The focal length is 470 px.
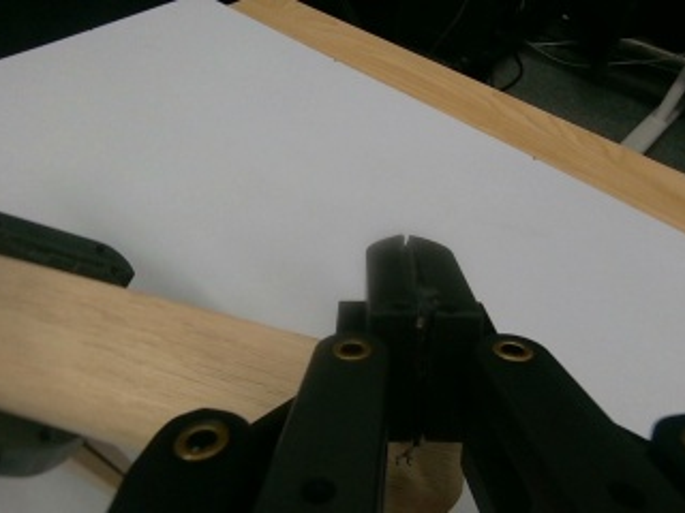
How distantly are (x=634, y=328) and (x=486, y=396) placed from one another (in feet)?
0.749

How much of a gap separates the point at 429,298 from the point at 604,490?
0.133ft

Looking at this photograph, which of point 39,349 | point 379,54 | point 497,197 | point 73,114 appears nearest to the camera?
point 39,349

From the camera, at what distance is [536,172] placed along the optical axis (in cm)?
32.6

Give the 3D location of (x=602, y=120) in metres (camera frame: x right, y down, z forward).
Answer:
(0.868, -0.454, 1.512)

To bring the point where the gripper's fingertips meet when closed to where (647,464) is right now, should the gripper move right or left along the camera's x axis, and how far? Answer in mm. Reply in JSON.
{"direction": "right", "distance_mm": 19}

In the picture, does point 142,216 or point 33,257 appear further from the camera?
point 142,216

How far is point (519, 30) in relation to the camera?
1.750 m

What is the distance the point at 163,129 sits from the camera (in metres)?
0.349

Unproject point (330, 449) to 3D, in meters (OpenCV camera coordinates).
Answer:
(-0.001, 0.022, 0.052)

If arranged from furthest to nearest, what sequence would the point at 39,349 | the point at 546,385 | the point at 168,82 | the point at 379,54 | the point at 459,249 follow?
1. the point at 379,54
2. the point at 168,82
3. the point at 459,249
4. the point at 39,349
5. the point at 546,385

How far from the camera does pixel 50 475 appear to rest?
195mm

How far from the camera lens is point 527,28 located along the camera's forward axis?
1778mm

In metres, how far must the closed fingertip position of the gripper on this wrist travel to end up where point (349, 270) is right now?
0.155

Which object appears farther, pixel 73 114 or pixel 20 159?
pixel 73 114

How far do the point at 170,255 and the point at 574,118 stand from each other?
5.206 ft

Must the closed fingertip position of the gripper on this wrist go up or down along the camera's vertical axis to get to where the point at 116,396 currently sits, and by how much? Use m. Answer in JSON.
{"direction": "down", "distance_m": 0.022}

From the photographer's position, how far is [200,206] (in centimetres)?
29.8

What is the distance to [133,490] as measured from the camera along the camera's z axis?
0.049 m

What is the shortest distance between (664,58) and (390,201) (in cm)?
200.5

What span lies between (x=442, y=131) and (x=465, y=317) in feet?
0.997

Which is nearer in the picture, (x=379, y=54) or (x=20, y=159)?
(x=20, y=159)

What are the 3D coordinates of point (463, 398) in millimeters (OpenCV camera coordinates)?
(20, 24, 76)

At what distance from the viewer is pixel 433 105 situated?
412 millimetres

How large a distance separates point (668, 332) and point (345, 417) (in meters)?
0.258

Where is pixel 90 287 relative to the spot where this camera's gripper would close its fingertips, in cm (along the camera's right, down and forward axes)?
(-7.3, 0.1, 0.0)

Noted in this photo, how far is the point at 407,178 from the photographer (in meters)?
0.319
